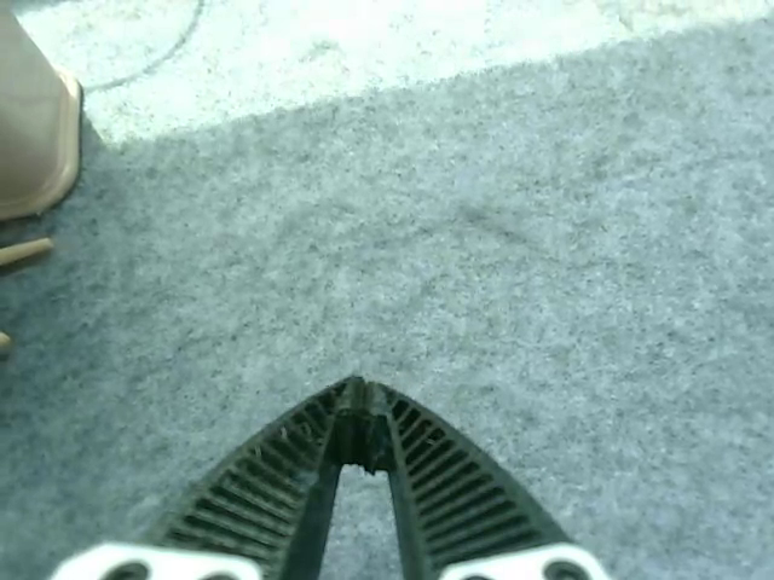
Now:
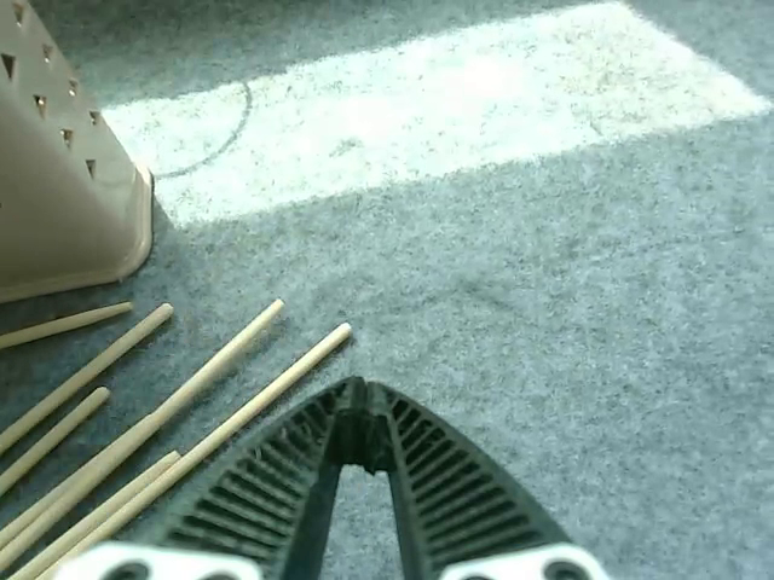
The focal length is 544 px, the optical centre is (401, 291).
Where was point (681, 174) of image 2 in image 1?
[732, 76]
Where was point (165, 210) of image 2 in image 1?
[96, 129]
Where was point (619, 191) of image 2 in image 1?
[657, 98]
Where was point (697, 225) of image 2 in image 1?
[753, 137]
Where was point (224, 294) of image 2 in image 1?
[167, 228]
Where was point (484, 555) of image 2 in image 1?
on the gripper
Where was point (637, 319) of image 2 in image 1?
[683, 251]
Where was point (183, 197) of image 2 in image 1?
[119, 113]
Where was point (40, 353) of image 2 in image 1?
out of view
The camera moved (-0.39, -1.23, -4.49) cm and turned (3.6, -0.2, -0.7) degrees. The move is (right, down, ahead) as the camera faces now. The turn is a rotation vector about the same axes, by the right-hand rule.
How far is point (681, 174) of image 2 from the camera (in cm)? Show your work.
Match in image 1: (732, 76)
Lens distortion: small
Corrected for the turn = (732, 76) rotated by (-3.6, 0.2, 0.7) degrees = (730, 118)
Shift in y = 118 − 174 = -56 px
Pixels from centre = 118 − 291 = -173 px
Depth = (focal length × move down − pixels from centre × move ahead) ÷ shift = (544 × (-1.23) − (-173) × (-4.49)) ÷ (-56) = (-669.12 − 776.77) ÷ (-56) = -1445.89 ÷ (-56) = 25.8 cm
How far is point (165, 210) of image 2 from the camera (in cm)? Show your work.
Match in image 1: (96, 129)
Lens distortion: small
Corrected for the turn = (96, 129) rotated by (-3.6, 0.2, 0.7) degrees = (105, 162)
Shift in x = 105 − 165 = -60 px
Pixels from centre = 105 − 401 = -296 px
Depth = (focal length × move right − pixels from centre × move ahead) ÷ shift = (544 × (-0.39) − (-296) × (-4.49)) ÷ (-60) = (-212.16 − 1329.04) ÷ (-60) = -1541.2 ÷ (-60) = 25.7 cm
